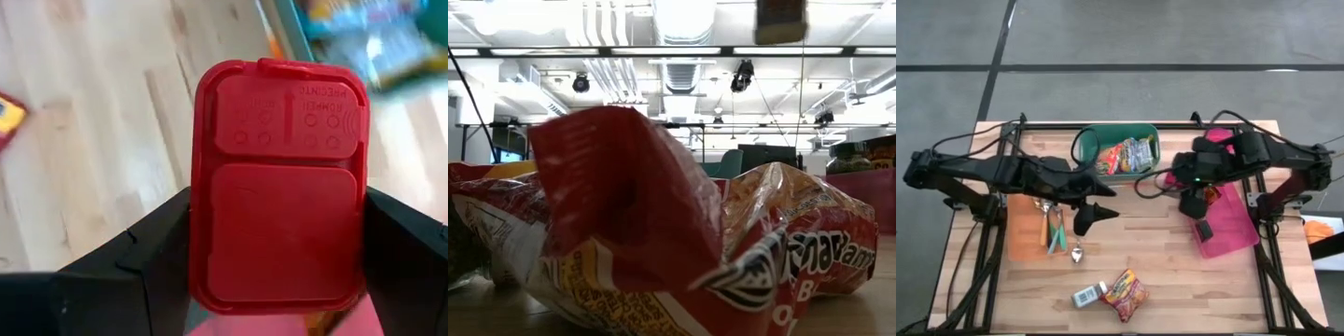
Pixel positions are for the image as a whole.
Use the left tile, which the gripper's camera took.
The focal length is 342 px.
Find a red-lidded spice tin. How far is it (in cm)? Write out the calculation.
Location: (279, 186)
Edges: (276, 314), (281, 61)
Span in pixels = √((281 - 276)² + (314 - 61)²) = 253 px
True span ≈ 6.4 cm
Depth = focal length × true span / span in pixels = 342 × 6.4 / 253 = 8.7 cm
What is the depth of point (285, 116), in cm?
8.6
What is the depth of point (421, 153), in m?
0.444
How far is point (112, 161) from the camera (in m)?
0.390
